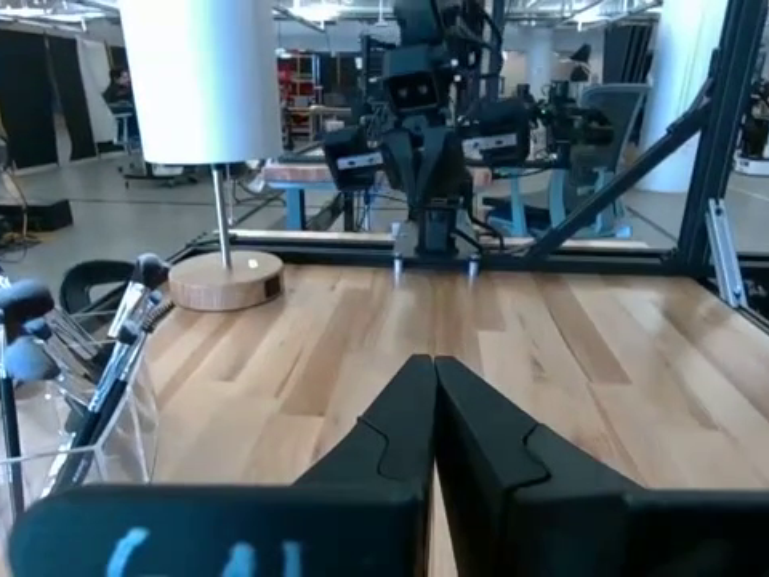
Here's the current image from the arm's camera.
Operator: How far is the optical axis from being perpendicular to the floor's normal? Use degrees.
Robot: 23
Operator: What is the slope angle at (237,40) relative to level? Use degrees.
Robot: 86
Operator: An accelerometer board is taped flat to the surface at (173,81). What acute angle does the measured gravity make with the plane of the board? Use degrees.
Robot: 6
